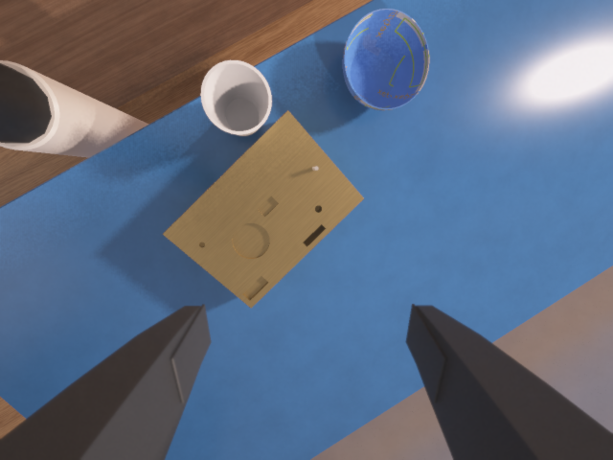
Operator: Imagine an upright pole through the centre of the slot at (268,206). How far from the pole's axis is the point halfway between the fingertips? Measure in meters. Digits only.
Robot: 0.018
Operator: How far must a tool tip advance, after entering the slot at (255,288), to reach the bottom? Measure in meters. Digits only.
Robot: 0.006
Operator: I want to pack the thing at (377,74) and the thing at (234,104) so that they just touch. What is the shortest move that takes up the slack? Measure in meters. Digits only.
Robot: 0.098
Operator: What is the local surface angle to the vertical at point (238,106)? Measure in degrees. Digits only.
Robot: 90
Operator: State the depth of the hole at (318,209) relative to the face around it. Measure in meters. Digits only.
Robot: 0.015
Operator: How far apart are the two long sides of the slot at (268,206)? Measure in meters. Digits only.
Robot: 0.012
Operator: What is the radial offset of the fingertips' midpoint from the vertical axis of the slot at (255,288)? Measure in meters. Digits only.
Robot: 0.091
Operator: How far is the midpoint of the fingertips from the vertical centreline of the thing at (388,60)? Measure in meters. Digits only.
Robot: 0.230
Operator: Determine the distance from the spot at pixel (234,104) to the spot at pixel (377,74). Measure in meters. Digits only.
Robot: 0.193
